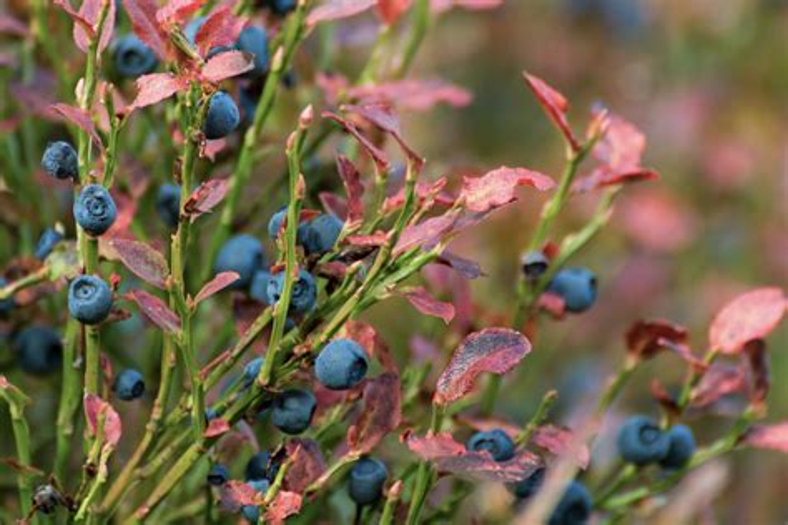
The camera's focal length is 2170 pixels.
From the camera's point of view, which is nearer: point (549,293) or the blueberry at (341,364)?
the blueberry at (341,364)
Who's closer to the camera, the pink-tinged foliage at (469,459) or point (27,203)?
the pink-tinged foliage at (469,459)
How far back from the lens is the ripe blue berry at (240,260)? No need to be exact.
34 cm
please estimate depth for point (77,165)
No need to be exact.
31 cm
